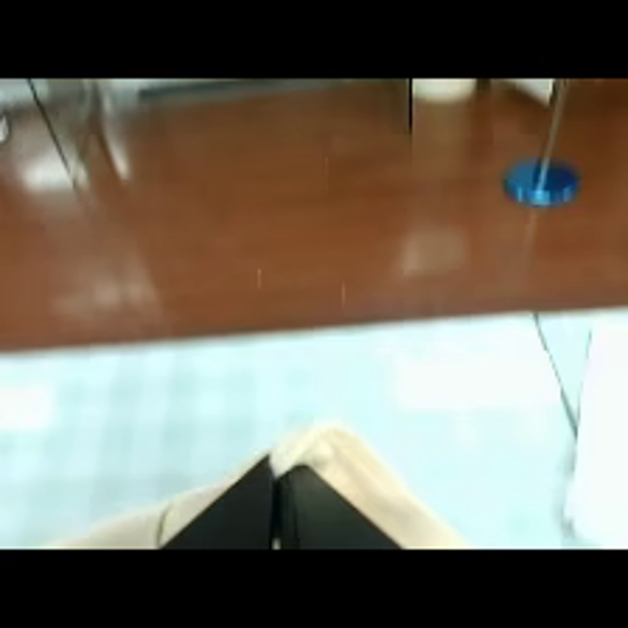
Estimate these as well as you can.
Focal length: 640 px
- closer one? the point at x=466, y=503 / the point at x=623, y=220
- the point at x=466, y=503
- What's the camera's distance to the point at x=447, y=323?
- about 34 in
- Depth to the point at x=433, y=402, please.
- about 31 in
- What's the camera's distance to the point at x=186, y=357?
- about 34 in
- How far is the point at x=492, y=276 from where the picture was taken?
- about 59 in
